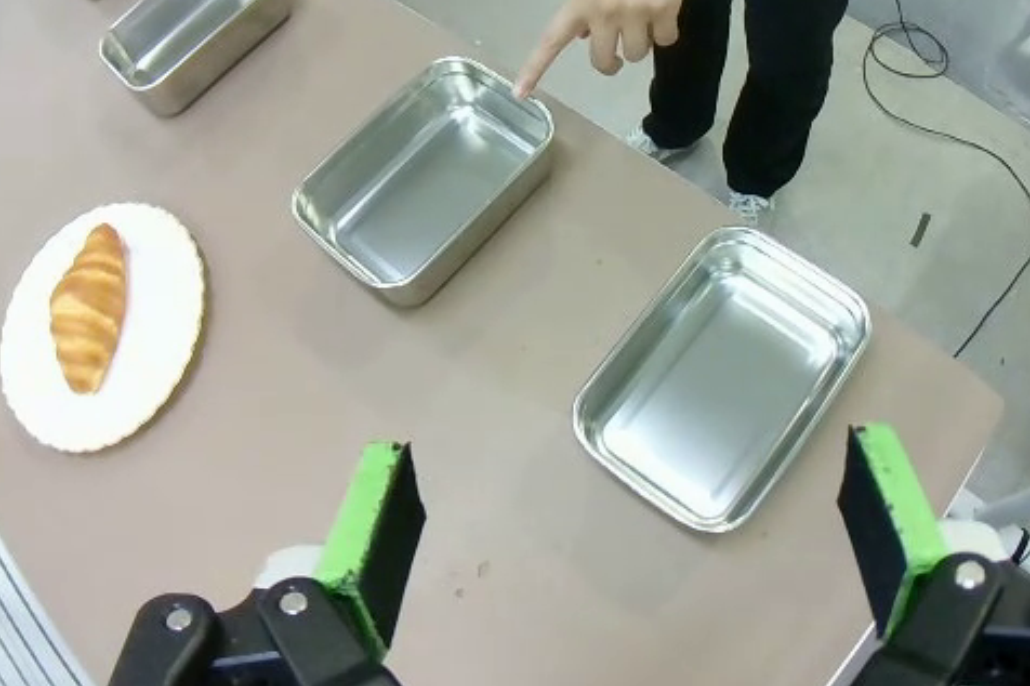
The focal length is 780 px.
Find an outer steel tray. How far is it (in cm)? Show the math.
Pixel: (697, 412)
Edges: (643, 315), (805, 437)
Size in the image = √((805 - 643)² + (437 - 315)²) = 203 px
Physical size ≈ 13.6 cm
Distance from the camera = focal length · physical size / size in the image = 780 · 13.6 / 203 = 52.3 cm
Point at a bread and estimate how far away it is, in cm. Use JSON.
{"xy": [91, 293], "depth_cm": 53.3}
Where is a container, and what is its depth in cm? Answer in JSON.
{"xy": [182, 11], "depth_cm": 71.8}
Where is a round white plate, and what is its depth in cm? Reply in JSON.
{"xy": [163, 321], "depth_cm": 55.5}
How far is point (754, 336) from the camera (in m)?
0.536
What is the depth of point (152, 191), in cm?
62.6
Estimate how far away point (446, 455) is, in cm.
50.9
